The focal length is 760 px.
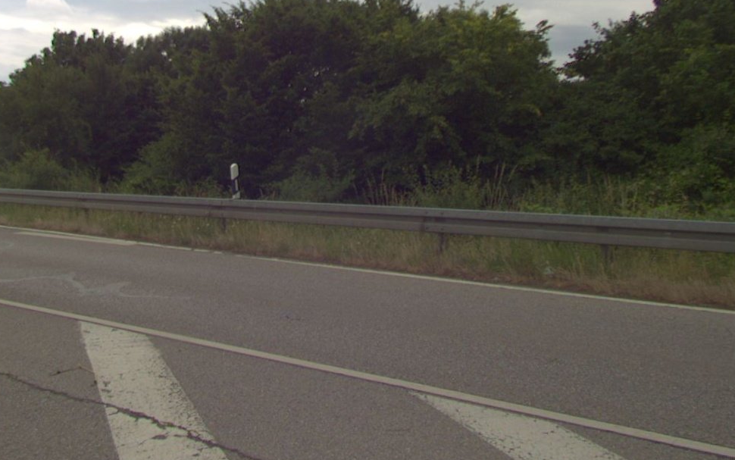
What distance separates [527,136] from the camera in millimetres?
20708

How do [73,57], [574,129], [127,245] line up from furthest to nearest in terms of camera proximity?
[73,57], [574,129], [127,245]

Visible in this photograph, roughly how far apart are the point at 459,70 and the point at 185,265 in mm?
9950

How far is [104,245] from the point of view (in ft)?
39.3

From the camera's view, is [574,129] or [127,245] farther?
[574,129]

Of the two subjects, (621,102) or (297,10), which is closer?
(621,102)

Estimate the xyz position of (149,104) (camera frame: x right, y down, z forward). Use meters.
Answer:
(-9.59, -5.35, 32.16)

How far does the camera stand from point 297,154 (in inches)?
851

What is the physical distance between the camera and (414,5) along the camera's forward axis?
84.7ft

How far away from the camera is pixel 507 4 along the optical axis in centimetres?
1886

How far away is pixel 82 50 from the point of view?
136 feet

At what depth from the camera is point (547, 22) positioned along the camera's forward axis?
19714 millimetres

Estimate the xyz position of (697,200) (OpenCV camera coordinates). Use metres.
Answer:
(6.38, -0.65, 16.55)

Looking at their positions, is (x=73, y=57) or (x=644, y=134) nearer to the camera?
(x=644, y=134)

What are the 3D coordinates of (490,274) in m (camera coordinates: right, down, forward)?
(1.37, 0.48, 9.31)

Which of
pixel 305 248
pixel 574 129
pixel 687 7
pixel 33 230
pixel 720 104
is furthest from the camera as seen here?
pixel 687 7

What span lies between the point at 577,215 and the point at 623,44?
10199 mm

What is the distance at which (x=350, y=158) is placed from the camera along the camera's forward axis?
19903 mm

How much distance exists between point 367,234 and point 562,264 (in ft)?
14.5

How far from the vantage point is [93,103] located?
1204 inches

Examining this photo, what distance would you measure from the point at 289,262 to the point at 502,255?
2.76m

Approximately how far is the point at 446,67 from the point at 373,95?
6.35 ft

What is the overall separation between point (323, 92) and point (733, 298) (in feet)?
46.0
